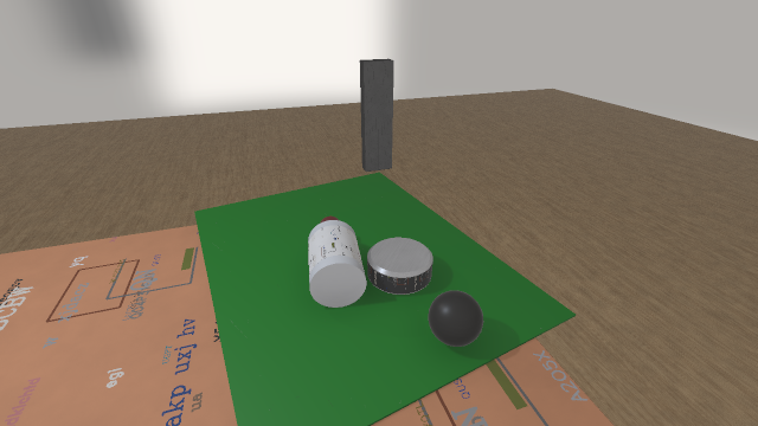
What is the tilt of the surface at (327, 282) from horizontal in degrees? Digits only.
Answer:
90
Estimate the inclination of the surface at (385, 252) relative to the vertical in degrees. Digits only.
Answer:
90
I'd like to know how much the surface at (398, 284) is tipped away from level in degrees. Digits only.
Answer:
90
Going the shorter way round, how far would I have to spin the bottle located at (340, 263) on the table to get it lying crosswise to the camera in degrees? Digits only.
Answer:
79
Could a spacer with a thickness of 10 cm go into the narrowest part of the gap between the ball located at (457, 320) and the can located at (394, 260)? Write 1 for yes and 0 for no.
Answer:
0
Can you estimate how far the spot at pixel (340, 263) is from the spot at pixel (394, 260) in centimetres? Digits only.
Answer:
8
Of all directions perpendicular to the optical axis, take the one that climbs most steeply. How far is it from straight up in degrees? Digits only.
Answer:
29
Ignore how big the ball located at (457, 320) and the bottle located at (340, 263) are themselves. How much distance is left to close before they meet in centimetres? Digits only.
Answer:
8
